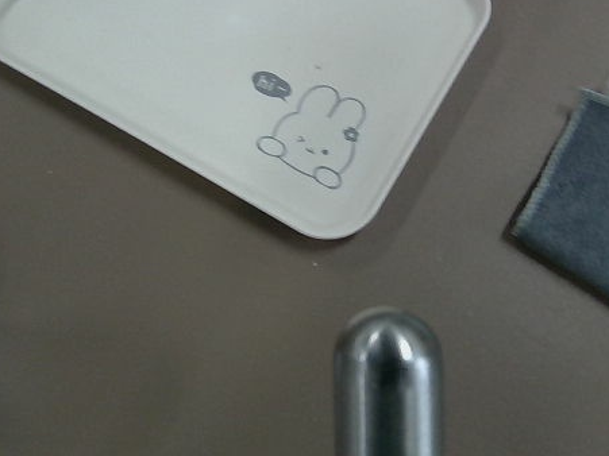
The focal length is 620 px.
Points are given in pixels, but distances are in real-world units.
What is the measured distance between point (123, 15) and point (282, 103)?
13.1 centimetres

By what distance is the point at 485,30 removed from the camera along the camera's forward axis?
0.418m

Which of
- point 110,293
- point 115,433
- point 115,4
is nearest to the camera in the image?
point 115,433

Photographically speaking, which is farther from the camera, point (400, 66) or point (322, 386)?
point (400, 66)

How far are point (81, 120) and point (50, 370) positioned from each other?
157 millimetres

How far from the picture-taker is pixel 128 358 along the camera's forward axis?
1.194ft

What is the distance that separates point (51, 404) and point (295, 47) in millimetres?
264

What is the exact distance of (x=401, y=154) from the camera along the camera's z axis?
391 millimetres

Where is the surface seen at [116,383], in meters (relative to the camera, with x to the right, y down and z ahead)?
(-0.105, 0.087, 0.360)

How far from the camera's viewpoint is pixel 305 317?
0.366m

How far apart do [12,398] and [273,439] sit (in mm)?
147

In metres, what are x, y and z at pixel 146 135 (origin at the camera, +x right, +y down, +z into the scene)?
(-0.100, -0.059, 0.398)

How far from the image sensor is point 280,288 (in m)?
0.372

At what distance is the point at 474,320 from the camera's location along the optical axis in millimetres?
361

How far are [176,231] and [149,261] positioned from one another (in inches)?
0.93

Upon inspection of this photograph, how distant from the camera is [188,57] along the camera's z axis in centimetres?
42.0

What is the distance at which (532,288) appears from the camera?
1.197 ft

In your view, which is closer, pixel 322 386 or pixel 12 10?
pixel 322 386

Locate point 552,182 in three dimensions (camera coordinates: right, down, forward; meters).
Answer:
(0.151, -0.027, 0.372)

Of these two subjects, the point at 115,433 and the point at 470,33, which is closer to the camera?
the point at 115,433

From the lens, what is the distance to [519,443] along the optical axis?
34.1 centimetres

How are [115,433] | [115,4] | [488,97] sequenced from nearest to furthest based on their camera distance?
[115,433], [488,97], [115,4]

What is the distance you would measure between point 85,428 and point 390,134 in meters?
0.247
